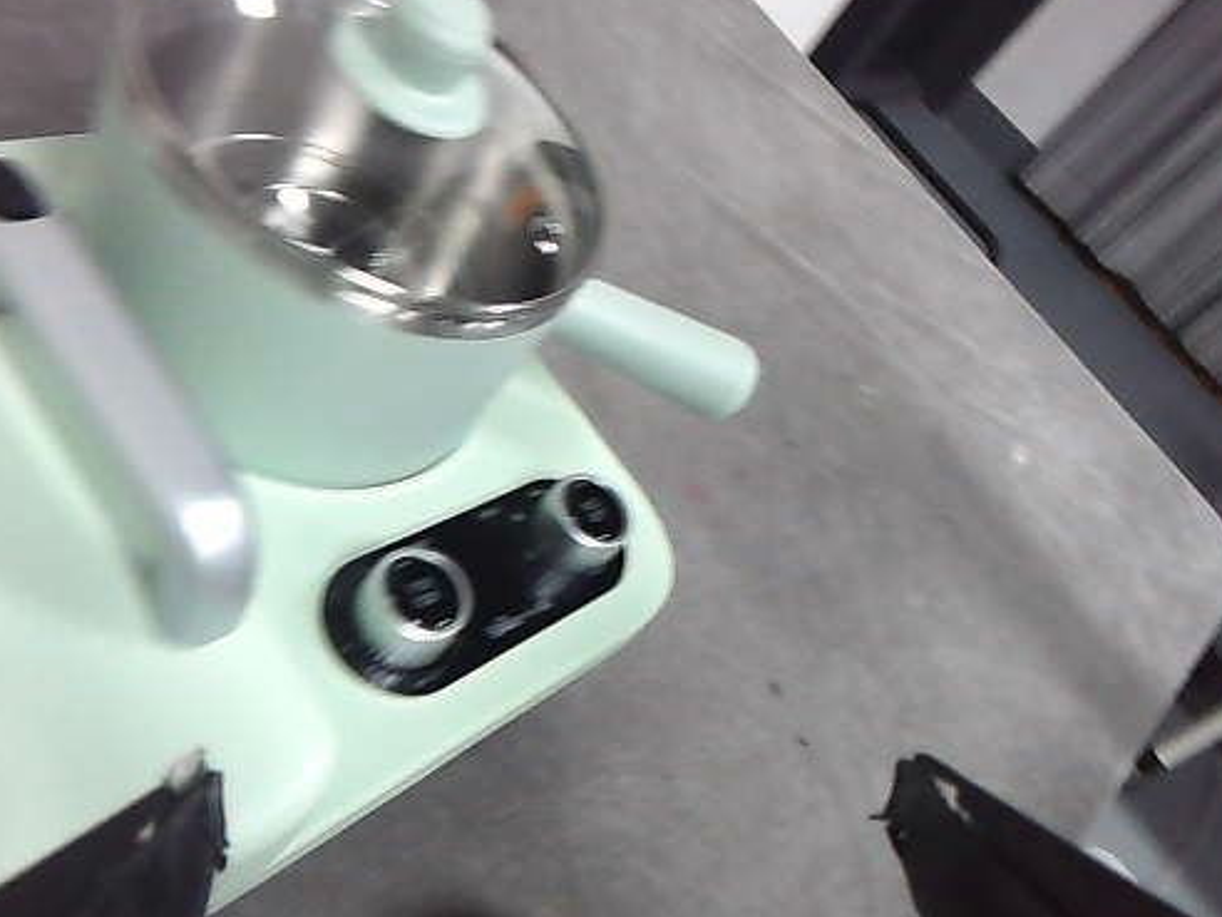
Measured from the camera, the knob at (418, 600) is 34.5 centimetres away.
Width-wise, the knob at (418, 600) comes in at 3.7 centimetres.
